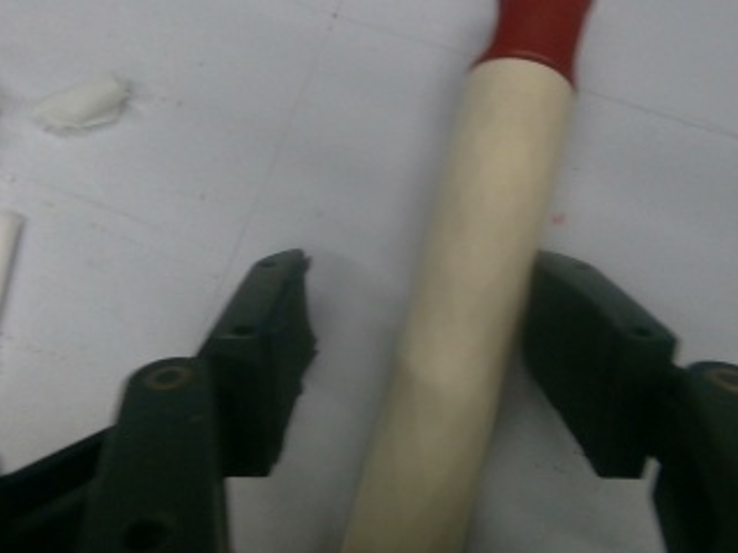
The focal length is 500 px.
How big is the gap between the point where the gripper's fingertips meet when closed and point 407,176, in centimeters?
3.0

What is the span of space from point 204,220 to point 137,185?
1.8 cm

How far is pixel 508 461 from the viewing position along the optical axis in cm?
10.2

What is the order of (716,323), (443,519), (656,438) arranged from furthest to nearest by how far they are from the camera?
(716,323) → (443,519) → (656,438)

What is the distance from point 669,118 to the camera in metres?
0.118

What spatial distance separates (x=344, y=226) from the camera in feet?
0.372

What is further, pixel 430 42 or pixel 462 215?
pixel 430 42

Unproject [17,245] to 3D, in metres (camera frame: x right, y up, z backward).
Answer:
(-0.079, 0.007, -0.113)

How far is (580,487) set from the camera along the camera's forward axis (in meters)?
0.101

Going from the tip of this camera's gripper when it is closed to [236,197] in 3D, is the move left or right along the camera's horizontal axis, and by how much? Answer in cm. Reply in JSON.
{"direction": "left", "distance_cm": 4.1}

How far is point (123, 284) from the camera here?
0.111 meters

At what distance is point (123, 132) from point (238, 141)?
2.8cm

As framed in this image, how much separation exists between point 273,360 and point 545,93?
3.05 inches

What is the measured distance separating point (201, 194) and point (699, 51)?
12.6 centimetres

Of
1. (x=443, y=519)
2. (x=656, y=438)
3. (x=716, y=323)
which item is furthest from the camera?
(x=716, y=323)

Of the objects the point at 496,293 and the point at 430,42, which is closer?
the point at 496,293

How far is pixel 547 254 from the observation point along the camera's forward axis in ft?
0.300

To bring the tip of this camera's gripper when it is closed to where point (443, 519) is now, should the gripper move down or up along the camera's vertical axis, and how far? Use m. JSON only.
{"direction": "down", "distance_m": 0.036}

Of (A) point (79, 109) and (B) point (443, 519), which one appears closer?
(B) point (443, 519)

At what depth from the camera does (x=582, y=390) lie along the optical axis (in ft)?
0.246

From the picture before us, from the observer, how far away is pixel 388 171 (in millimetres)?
116

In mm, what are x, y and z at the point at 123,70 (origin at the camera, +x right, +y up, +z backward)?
(-60, 50, -123)

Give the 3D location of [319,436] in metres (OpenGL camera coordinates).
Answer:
(-0.010, -0.033, -0.104)

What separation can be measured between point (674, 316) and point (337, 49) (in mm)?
100

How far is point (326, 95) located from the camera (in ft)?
0.395

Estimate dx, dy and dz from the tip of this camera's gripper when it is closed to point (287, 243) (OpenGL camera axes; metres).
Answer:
(-0.029, 0.014, 0.000)

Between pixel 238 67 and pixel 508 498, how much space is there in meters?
0.115
